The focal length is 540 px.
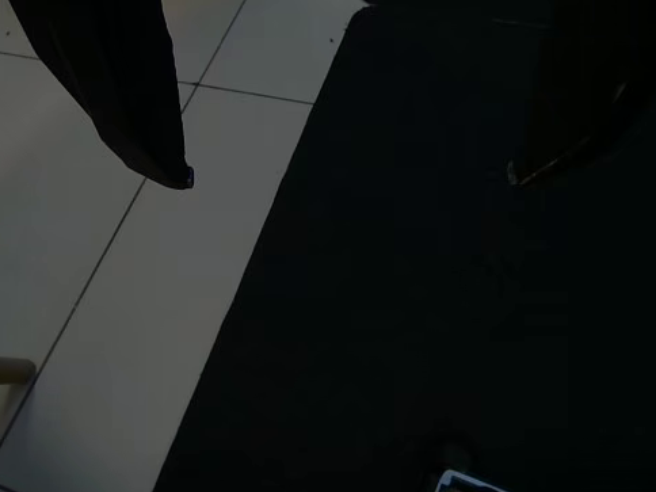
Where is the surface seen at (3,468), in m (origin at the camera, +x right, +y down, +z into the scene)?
(-0.319, 0.219, 0.511)

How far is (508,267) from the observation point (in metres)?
0.552

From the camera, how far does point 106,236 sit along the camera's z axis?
0.635m

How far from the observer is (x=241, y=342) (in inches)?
21.64

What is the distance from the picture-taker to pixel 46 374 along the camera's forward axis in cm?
55.6

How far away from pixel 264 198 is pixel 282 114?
0.422ft

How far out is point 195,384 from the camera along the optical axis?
53.6cm

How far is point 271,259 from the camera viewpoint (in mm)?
590

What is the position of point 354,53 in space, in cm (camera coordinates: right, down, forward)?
(3.6, -26.1, 72.1)

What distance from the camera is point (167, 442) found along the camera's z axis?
51.0 centimetres

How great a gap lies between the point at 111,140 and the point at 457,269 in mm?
501

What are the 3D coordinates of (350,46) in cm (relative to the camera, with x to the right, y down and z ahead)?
(3.1, -27.3, 72.9)

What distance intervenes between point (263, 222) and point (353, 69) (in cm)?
25.2

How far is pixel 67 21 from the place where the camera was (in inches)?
2.60

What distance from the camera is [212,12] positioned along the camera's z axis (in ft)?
2.594
